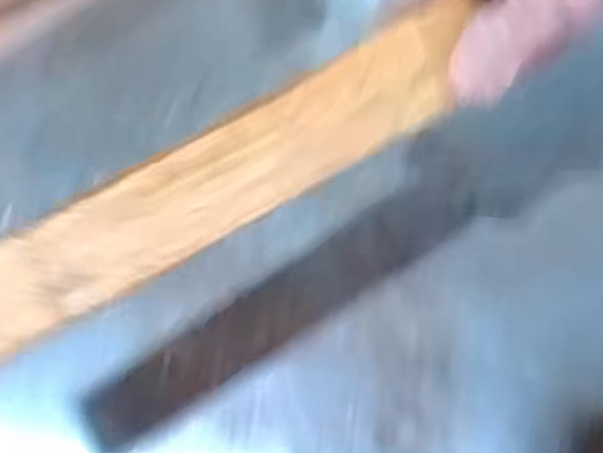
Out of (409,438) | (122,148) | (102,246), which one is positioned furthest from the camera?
(122,148)

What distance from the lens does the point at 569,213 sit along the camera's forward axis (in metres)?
0.557

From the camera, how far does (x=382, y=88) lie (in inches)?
15.02

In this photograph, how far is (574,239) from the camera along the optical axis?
0.557 meters

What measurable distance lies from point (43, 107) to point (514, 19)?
0.316 m

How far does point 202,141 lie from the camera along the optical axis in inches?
14.01

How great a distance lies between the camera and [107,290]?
1.125 feet

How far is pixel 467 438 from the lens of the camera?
1.665ft

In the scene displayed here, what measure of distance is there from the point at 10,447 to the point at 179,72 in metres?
0.283

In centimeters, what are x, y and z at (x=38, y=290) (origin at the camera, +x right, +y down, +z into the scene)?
(-9.3, 2.3, 33.6)

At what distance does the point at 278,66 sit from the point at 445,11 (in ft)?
0.735

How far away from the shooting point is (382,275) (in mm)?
528

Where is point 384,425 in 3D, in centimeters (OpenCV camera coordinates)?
(4.3, 10.5, 50.8)

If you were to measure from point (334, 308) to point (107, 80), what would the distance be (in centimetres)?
20.2

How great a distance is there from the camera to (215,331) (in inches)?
20.17

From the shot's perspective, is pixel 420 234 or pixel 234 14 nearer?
pixel 420 234

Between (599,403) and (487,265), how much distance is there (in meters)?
0.095

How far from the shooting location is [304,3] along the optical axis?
0.602m

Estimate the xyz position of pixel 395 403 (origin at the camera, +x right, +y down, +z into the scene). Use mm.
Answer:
(49, 94, 512)

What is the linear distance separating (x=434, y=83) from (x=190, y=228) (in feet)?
0.373

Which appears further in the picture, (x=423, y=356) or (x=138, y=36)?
(x=138, y=36)

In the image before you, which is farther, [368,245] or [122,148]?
[122,148]

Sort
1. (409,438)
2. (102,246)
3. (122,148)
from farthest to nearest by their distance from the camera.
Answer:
(122,148), (409,438), (102,246)
